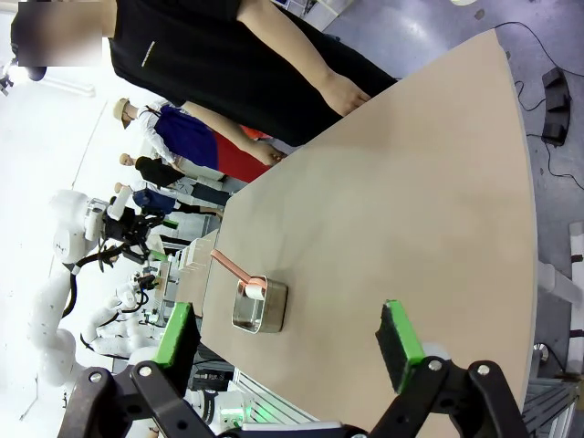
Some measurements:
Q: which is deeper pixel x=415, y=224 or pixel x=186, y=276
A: Measured from the camera, the farther of pixel x=415, y=224 and pixel x=186, y=276 is pixel x=186, y=276.
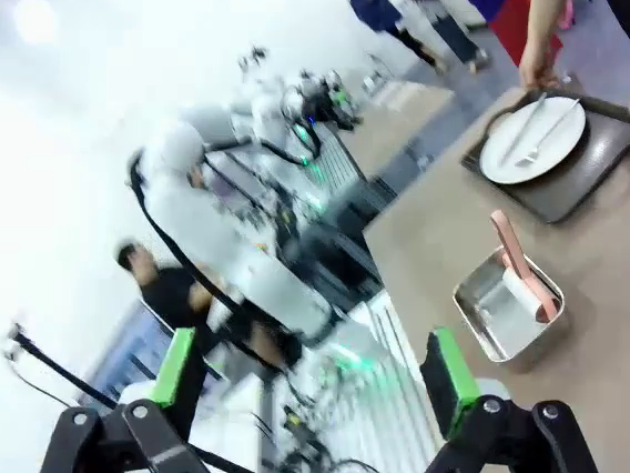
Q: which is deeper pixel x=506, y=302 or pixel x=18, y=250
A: Measured from the camera, the farther of pixel x=506, y=302 and pixel x=18, y=250 is pixel x=18, y=250.
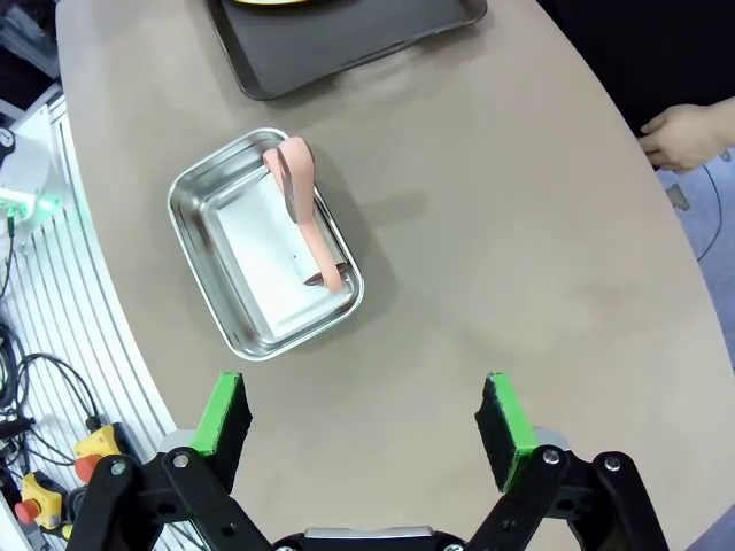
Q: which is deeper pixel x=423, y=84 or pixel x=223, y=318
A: Measured from the camera, the farther of pixel x=423, y=84 and pixel x=223, y=318 is pixel x=423, y=84.
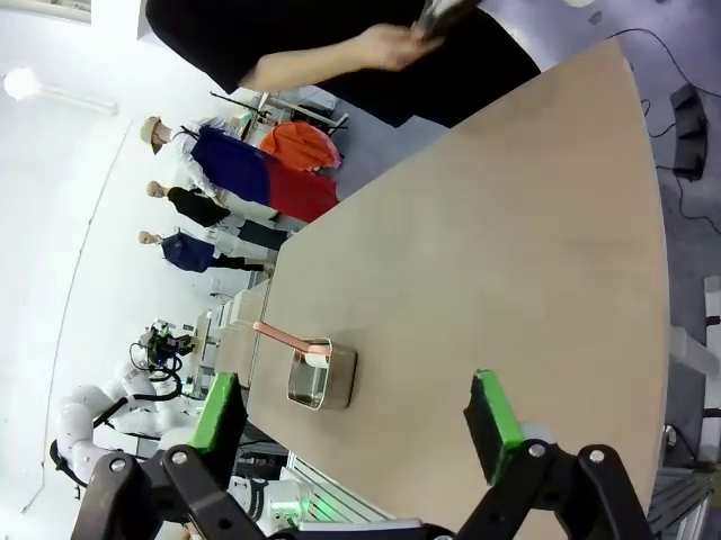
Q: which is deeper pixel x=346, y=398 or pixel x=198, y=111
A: Measured from the camera, the farther of pixel x=346, y=398 and pixel x=198, y=111 is pixel x=198, y=111.
